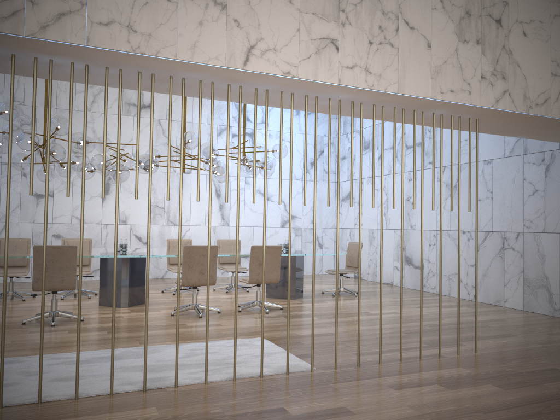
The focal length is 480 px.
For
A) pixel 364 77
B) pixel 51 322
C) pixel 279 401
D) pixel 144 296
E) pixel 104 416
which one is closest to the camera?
pixel 104 416

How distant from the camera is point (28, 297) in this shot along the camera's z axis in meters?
8.16

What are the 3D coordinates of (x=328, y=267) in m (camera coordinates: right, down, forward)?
(1.33, 1.57, 13.17)

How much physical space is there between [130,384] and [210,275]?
10.2 ft

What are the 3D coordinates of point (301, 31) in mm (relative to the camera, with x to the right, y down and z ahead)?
(178, -1475, 4006)

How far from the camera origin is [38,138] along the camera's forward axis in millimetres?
6646

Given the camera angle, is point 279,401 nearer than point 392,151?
Yes

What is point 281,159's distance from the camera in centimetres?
420

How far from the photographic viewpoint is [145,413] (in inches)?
129

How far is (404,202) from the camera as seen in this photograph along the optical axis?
1054cm

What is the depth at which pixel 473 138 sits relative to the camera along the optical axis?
8797 millimetres

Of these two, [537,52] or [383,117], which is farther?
[537,52]

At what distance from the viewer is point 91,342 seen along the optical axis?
17.0 feet

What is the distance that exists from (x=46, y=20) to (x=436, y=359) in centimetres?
441

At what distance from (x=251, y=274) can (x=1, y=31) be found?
4.72 metres

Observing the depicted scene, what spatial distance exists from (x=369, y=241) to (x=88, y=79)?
8715mm

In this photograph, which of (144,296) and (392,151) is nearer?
(144,296)

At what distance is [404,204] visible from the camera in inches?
416

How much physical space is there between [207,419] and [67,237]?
8.51 metres

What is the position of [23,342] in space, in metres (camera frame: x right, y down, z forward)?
(-2.73, 1.40, 5.16)

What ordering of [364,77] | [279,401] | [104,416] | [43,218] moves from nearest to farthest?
[104,416], [279,401], [364,77], [43,218]

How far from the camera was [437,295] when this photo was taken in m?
9.39

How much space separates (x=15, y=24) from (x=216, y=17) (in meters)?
1.38
